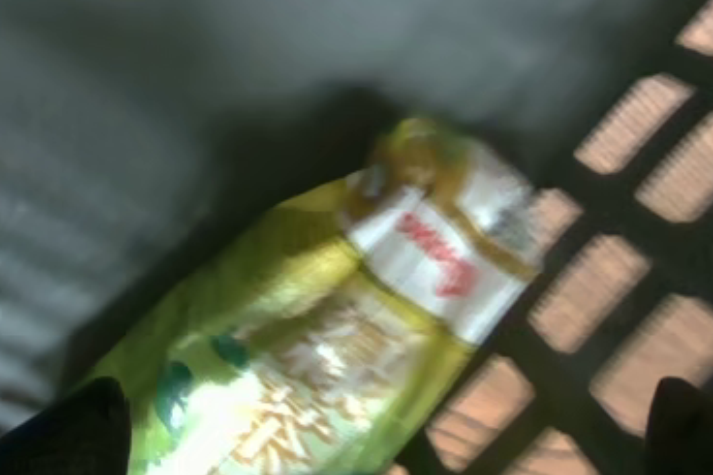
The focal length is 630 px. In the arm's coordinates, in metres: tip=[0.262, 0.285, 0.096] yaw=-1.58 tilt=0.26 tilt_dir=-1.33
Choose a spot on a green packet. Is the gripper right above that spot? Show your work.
Green packet: pixel (285, 369)
Where the gripper would land: (329, 291)
Error right in the picture ≈ -0.010 m
Error up in the picture ≈ -0.013 m
Picture right, in the arm's axes = (cos(yaw), sin(yaw)) = (cos(-1.58), sin(-1.58)) = (-0.009, -1.000)
Picture up, in the arm's axes = (-sin(yaw), cos(yaw)) = (1.000, -0.009)
Move = error right × picture right + error up × picture up = -0.010 × (-0.009, -1.000) + (-0.013) × (1.000, -0.009) = (-0.013, 0.010) m
Target = tip + move = (0.262, 0.285) + (-0.013, 0.010) = (0.249, 0.295) m
Distance to move = √((-0.013)² + 0.010²) = 0.016 m
Lined up (within 0.02 m)? 0.016 < 0.02, so yes
